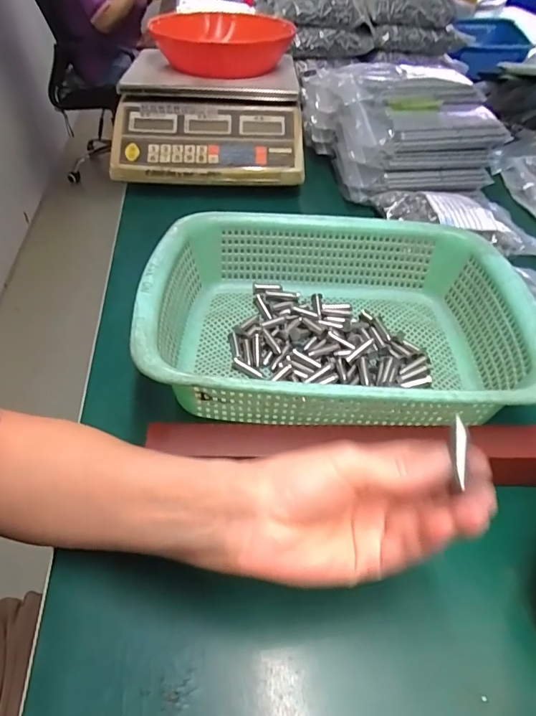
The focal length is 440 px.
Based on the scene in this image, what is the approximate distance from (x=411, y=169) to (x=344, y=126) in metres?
0.13

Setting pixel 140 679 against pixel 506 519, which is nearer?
pixel 140 679

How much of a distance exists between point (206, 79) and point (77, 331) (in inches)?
51.44

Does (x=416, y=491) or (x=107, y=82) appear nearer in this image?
(x=416, y=491)

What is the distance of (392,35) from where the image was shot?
2.661ft

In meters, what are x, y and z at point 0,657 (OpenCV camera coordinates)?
(-0.238, 0.266, 0.393)

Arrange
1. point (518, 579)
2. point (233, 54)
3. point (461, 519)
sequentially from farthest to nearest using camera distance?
point (233, 54)
point (518, 579)
point (461, 519)

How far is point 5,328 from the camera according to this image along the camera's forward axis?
1713 mm

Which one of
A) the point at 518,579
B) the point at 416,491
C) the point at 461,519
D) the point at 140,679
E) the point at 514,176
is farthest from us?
the point at 514,176

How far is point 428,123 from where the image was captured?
1.775ft

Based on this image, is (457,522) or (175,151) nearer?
(457,522)

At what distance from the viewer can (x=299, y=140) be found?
1.950 feet

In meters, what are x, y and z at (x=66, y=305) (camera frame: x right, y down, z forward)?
(-0.771, -0.199, 1.689)

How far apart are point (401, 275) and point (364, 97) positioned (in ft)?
0.89

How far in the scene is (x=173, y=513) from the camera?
0.729 ft

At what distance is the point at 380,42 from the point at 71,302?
133.7cm

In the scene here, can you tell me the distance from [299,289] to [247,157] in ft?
0.81

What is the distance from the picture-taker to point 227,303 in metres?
0.44

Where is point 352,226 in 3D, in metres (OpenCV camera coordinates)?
(0.081, -0.126, 0.423)

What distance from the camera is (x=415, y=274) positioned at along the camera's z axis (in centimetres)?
44.4

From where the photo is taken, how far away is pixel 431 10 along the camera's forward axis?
31.14 inches

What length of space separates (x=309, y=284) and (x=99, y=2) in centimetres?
167.8

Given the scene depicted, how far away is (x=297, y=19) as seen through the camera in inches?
30.53
